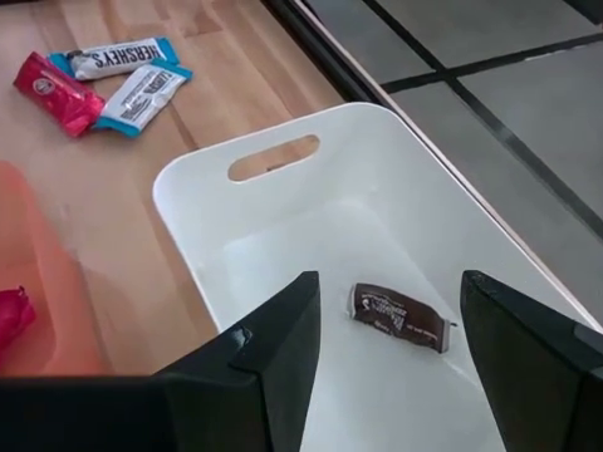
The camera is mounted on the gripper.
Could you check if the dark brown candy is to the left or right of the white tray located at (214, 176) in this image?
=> right
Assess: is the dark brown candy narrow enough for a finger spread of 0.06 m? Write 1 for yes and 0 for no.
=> 1
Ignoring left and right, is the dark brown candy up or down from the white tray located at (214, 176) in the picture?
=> down
